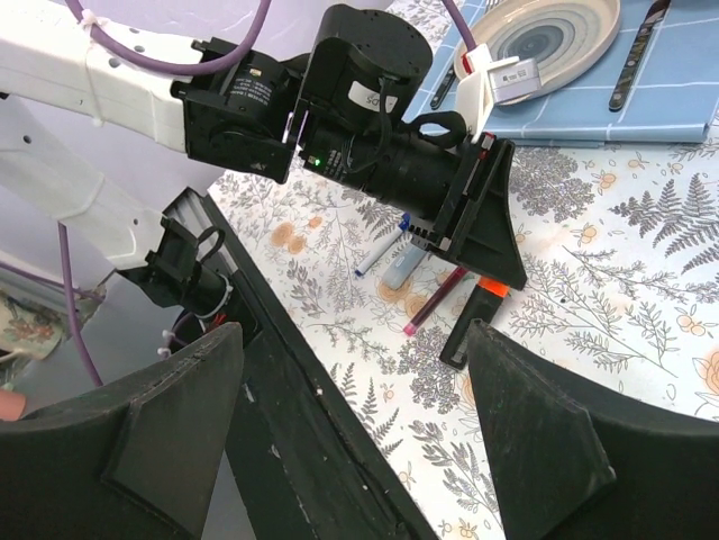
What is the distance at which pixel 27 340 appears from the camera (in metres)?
0.766

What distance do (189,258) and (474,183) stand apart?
355mm

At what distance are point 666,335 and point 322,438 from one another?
1.000ft

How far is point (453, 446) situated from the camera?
36.1 cm

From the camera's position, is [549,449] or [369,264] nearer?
[549,449]

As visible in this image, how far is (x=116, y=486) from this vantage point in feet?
0.235

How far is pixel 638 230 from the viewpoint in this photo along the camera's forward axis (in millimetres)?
368

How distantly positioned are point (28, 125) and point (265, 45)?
0.480 m

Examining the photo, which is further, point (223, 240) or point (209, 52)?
point (223, 240)

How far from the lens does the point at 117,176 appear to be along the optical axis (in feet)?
2.451

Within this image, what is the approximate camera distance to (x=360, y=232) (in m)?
0.537

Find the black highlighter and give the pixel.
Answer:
(462, 338)

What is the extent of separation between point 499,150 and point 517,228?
129 mm

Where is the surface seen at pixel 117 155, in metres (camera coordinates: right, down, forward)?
(-0.405, -0.198, 0.730)

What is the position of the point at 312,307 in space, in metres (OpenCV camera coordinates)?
(-0.055, 0.038, 0.517)

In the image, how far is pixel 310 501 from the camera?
1.317 feet

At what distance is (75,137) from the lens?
0.685m

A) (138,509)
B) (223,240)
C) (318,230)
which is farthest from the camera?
(223,240)
